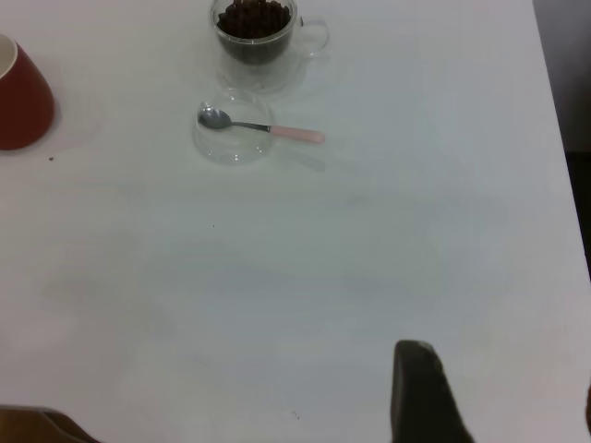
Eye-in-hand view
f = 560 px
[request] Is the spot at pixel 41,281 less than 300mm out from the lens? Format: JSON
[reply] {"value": false}
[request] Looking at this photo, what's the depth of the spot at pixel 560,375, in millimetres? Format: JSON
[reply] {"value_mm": 454}
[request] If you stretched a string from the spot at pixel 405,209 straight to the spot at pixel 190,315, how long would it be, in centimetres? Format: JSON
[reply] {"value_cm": 21.9}
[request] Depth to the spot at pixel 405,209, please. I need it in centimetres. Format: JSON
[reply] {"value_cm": 52.7}
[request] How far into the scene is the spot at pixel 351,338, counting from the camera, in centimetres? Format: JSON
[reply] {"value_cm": 47.0}
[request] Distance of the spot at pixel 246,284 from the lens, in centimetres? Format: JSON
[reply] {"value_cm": 49.4}
